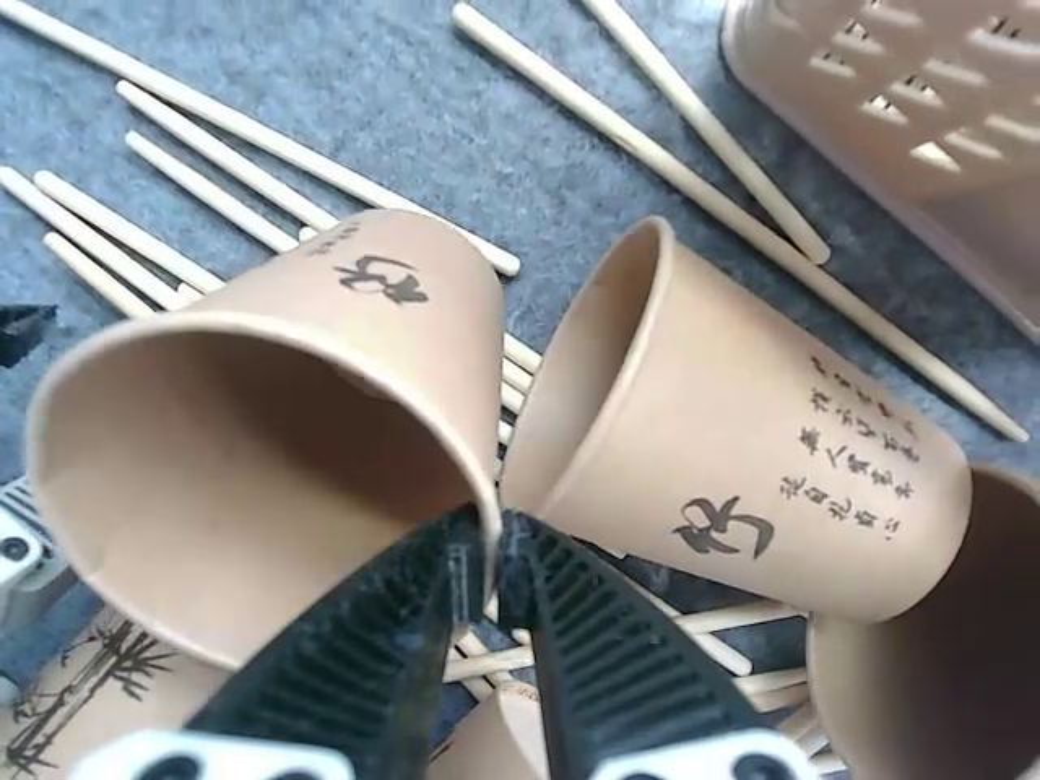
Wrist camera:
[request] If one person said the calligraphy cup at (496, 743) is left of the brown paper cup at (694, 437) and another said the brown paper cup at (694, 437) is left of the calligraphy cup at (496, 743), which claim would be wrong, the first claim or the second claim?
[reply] The second claim.
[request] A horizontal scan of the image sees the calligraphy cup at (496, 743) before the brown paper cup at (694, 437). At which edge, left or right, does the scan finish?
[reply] Right.
